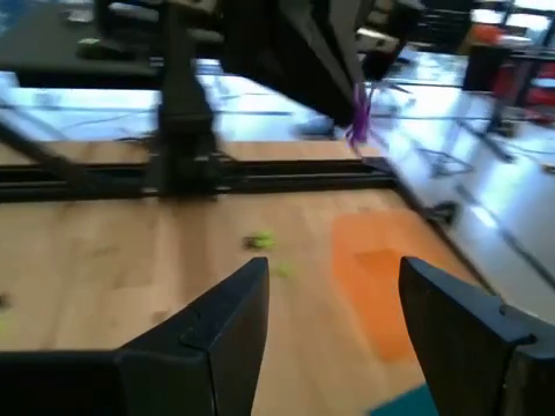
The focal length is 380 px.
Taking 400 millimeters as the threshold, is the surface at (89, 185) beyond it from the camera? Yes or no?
Yes.

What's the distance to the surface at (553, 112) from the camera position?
Approximately 385 centimeters.

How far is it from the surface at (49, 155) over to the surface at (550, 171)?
Approximately 340 centimeters.

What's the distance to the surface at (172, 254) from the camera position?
Approximately 50 centimeters.

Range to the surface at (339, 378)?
Approximately 38 centimeters.

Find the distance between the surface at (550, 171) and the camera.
Approximately 282 centimeters.

